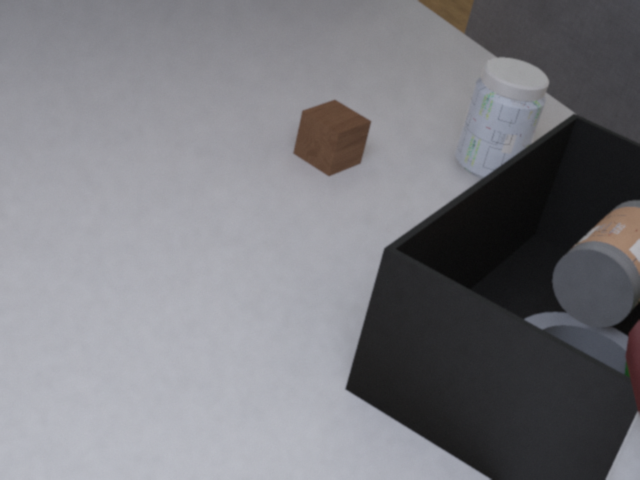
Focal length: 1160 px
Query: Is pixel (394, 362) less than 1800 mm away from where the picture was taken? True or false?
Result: true
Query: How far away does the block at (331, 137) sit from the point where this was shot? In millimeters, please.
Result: approximately 1017 mm
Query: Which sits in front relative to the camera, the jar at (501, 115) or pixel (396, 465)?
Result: pixel (396, 465)
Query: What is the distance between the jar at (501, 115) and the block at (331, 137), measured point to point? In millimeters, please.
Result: approximately 157 mm
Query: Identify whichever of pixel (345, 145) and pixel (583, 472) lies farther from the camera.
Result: pixel (345, 145)
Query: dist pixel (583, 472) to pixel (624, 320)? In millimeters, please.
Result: approximately 249 mm
